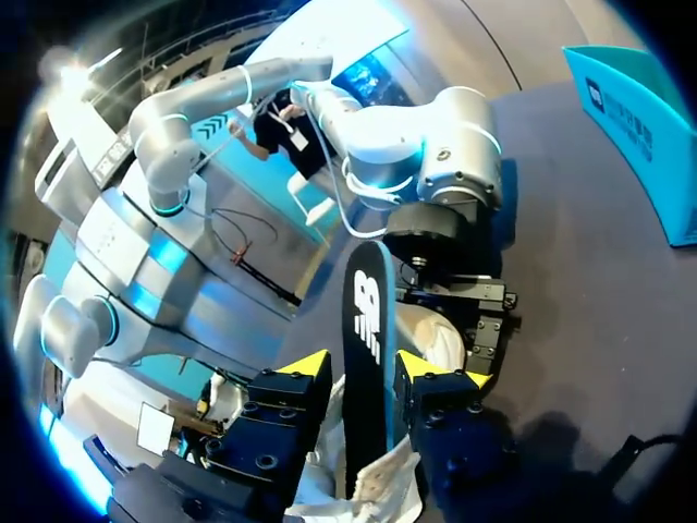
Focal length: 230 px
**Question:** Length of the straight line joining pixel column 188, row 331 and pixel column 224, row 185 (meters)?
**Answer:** 1.91 m.

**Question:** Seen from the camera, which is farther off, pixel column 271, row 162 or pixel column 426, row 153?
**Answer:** Pixel column 271, row 162.

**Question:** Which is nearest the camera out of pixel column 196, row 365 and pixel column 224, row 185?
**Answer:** Pixel column 196, row 365.

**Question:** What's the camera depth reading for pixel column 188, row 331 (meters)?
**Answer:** 0.54 m.

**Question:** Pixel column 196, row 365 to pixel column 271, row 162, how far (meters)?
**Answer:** 2.23 m.

